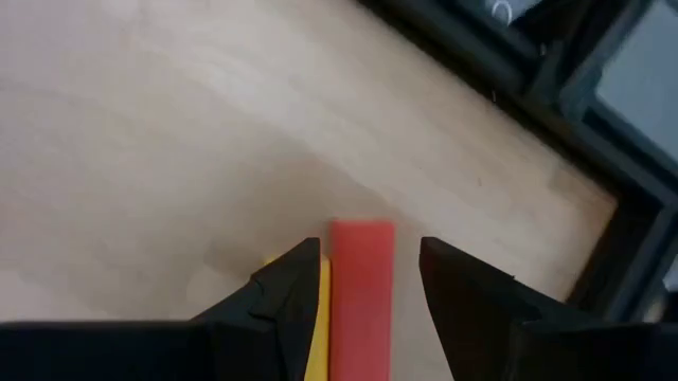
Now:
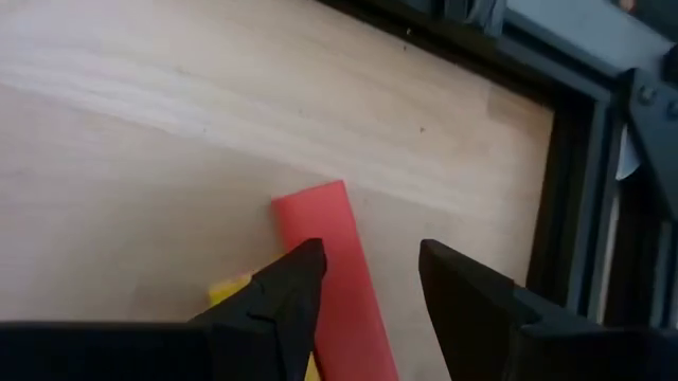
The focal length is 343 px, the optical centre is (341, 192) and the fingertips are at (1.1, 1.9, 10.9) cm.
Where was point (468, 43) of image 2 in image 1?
[547, 121]
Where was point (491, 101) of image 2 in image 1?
[555, 173]
